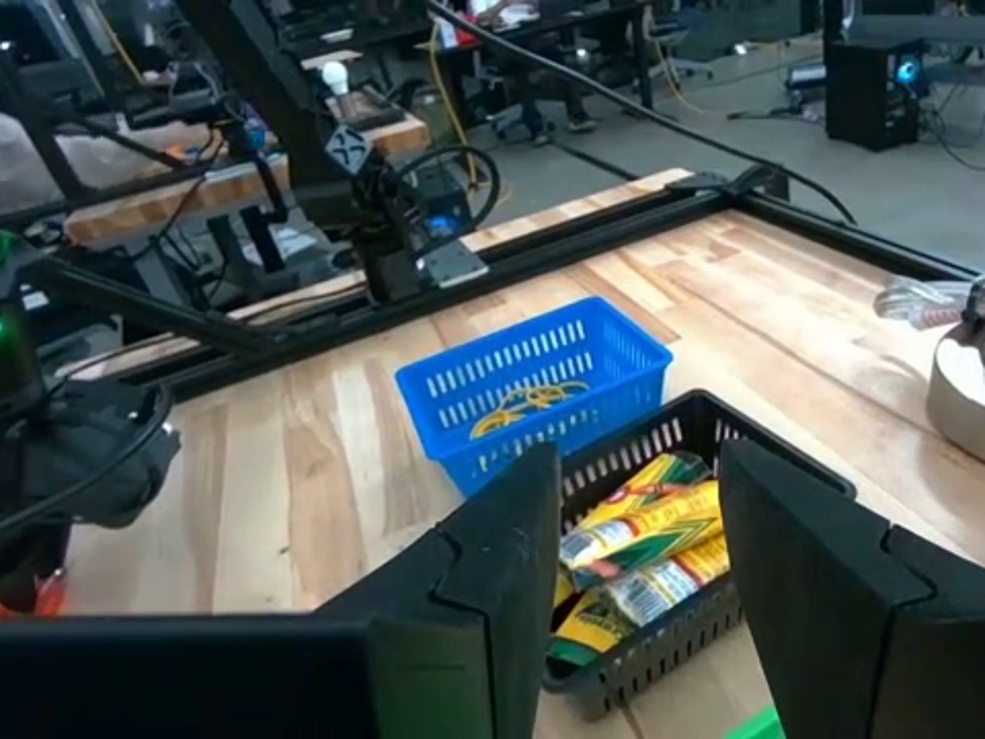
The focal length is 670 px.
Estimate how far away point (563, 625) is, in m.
0.30
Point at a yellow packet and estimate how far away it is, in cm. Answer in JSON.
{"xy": [589, 633], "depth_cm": 29.1}
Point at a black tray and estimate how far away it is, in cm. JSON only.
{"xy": [696, 423], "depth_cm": 36.7}
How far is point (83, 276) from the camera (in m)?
0.52
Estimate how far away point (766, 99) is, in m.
4.10
